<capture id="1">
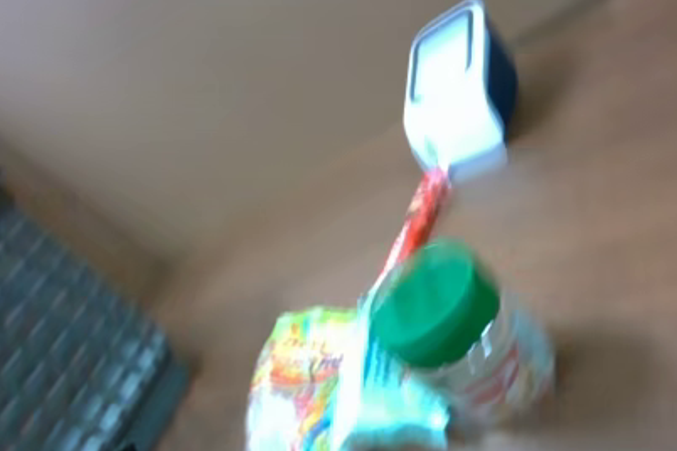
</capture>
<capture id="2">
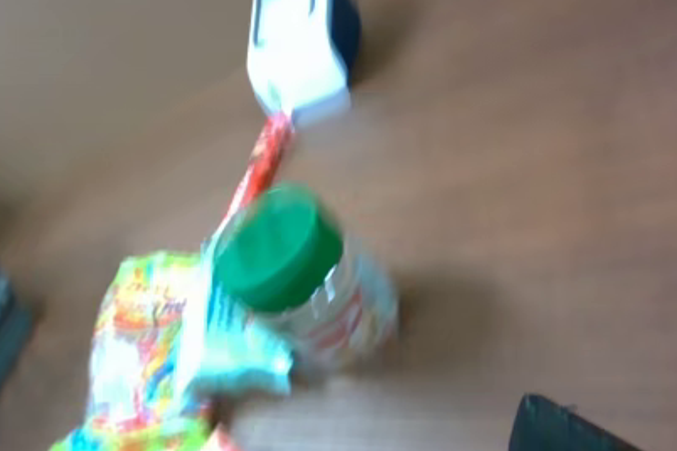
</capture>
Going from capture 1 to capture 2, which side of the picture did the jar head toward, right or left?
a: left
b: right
a
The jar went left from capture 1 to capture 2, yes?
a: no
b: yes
b
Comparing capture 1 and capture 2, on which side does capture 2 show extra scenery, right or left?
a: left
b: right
b
